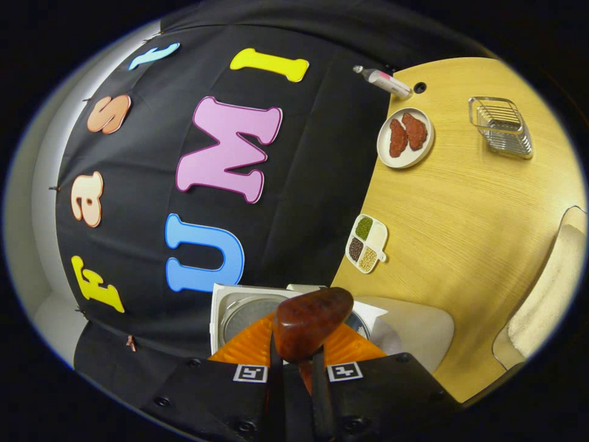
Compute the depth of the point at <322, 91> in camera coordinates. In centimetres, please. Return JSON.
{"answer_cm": 58.7}

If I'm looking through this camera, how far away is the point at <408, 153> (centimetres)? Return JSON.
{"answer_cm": 44.0}

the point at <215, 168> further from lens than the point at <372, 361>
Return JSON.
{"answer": true}

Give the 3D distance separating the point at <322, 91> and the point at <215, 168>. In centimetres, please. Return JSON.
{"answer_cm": 51.8}

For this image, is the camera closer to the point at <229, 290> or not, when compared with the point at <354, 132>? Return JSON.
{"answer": true}

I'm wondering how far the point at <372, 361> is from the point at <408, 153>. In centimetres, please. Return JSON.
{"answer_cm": 54.7}

